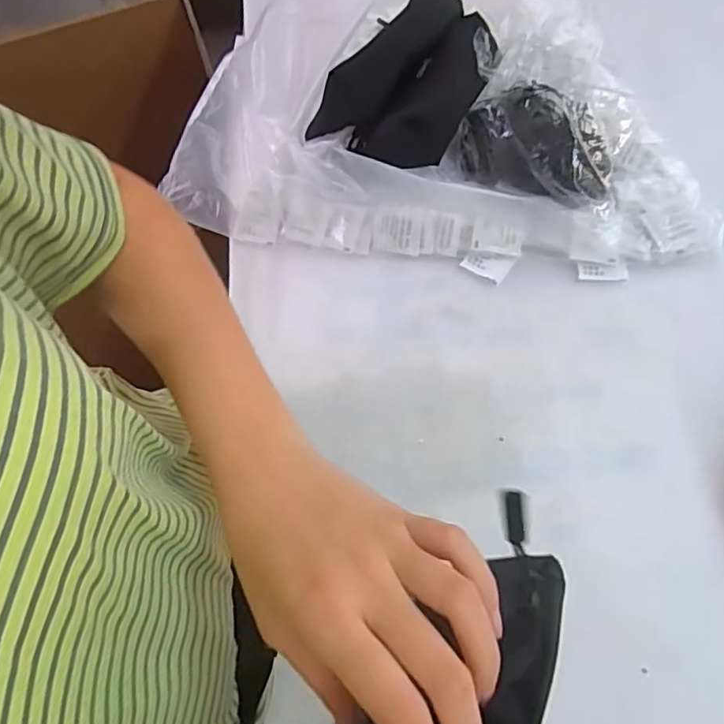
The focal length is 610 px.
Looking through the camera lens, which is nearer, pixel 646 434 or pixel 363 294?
pixel 646 434

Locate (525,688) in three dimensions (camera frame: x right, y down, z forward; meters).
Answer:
(0.061, 0.119, 0.238)

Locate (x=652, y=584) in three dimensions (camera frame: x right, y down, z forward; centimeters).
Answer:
(19.0, 14.3, 41.7)

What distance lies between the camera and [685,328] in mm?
483

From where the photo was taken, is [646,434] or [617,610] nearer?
[617,610]

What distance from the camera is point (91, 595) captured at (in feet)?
0.735

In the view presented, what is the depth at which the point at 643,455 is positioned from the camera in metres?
0.450

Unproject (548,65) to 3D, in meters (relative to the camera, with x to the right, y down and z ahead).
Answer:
(0.169, -0.272, 0.532)

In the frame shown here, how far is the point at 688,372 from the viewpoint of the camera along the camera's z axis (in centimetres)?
47.0

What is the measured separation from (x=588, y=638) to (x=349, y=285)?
0.308 meters

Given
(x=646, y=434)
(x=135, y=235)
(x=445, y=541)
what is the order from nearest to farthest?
(x=445, y=541) < (x=135, y=235) < (x=646, y=434)

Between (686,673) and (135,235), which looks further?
(686,673)

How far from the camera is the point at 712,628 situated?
15.92 inches

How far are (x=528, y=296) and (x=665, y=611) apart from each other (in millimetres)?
239

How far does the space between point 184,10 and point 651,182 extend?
0.813 m

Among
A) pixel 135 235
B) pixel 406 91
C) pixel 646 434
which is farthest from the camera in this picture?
pixel 406 91

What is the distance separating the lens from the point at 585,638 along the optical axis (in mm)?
407

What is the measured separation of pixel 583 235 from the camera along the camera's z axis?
490mm

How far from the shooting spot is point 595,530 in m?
0.430

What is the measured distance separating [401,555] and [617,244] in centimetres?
35.8

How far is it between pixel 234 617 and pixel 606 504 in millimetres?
261

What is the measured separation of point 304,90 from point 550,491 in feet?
1.279

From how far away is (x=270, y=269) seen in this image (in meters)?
0.532
